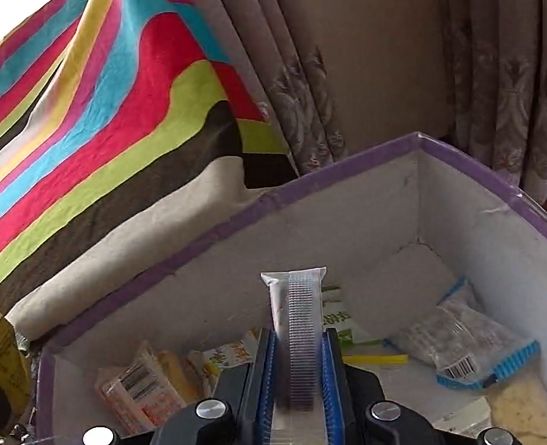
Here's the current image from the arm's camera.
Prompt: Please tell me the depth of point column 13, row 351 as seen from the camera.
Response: 102 mm

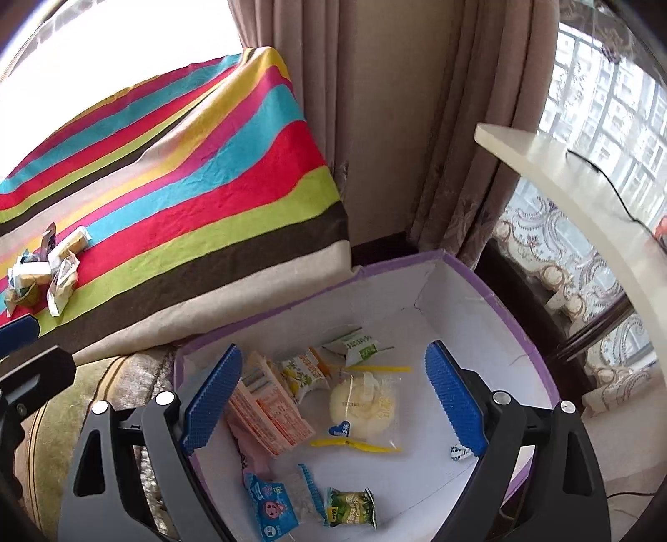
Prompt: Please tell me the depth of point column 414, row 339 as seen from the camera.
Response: 323 mm

